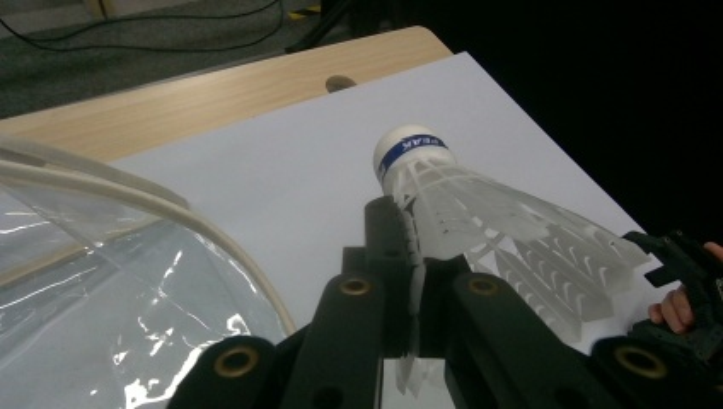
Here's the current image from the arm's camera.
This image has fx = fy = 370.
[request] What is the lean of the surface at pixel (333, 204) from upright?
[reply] about 88°
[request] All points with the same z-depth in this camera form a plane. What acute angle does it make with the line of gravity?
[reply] about 57°
